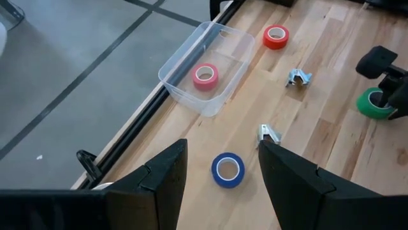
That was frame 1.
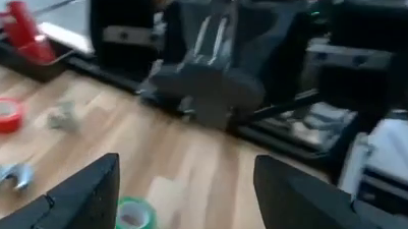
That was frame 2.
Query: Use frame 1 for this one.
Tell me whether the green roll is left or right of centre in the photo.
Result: right
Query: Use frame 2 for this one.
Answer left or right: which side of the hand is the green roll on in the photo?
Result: left
